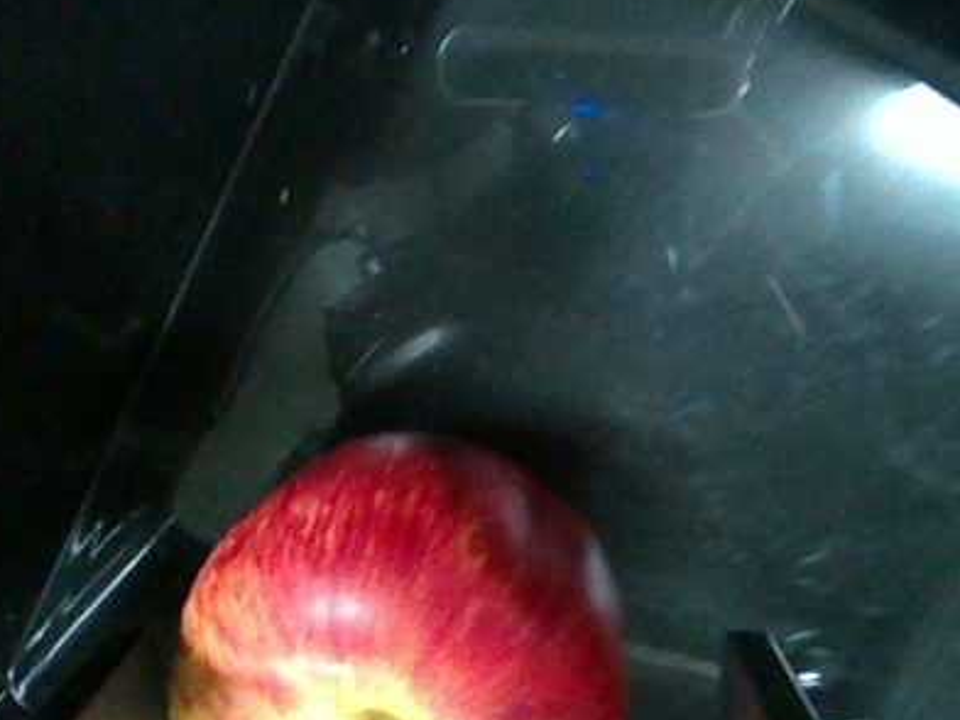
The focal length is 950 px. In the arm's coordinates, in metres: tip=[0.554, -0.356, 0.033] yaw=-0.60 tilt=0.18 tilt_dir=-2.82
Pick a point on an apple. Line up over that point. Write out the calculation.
Apple: at (402, 669)
Where the gripper would land: (440, 682)
Error right in the image ~ 0.001 m
Error up in the image ~ 0.022 m
Image right, in the arm's axes = (cos(yaw), sin(yaw)) = (cos(-0.60), sin(-0.60)) = (0.825, -0.565)
Image up, in the arm's axes = (-sin(yaw), cos(yaw)) = (0.565, 0.825)
Move = error right * image right + error up * image up = 0.001 * (0.825, -0.565) + 0.022 * (0.565, 0.825) = (0.013, 0.018) m
Target = tip + move = (0.554, -0.356) + (0.013, 0.018) = (0.567, -0.338) m
Distance to move = sqrt(0.013**2 + 0.018**2) = 0.022 m
Lined up already (within 0.02 m)? 0.022 >= 0.02, so no
